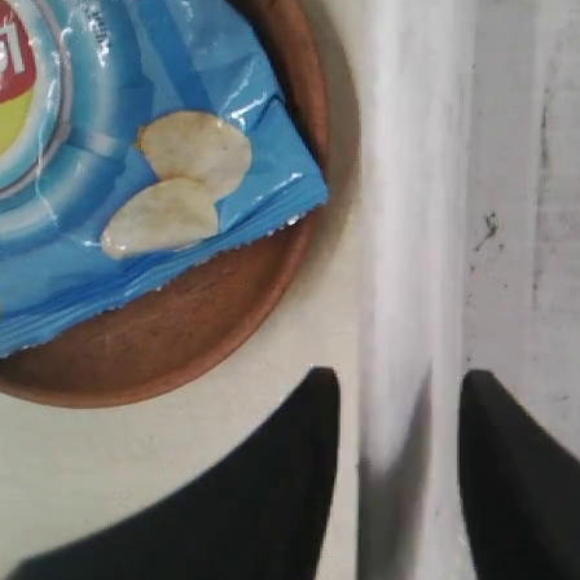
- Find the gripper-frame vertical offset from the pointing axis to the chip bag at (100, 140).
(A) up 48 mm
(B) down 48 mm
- A
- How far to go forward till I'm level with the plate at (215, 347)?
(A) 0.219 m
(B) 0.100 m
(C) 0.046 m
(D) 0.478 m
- C
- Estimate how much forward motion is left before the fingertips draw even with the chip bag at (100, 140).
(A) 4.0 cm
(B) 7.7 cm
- A
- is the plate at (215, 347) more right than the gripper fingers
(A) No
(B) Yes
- A
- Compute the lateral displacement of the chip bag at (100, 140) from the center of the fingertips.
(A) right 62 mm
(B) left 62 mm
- B
